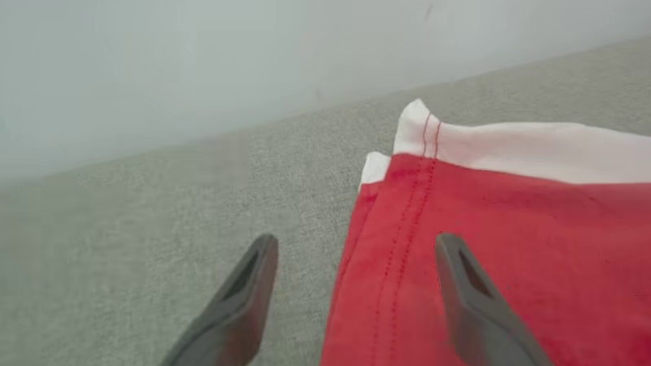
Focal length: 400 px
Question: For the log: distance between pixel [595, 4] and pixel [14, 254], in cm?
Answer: 56.2

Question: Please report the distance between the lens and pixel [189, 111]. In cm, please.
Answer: 41.3

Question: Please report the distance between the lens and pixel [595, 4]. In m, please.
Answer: 0.438

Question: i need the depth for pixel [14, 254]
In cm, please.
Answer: 17.2

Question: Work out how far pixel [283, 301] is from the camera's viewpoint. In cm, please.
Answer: 13.5

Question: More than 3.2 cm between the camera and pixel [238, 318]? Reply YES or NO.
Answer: YES

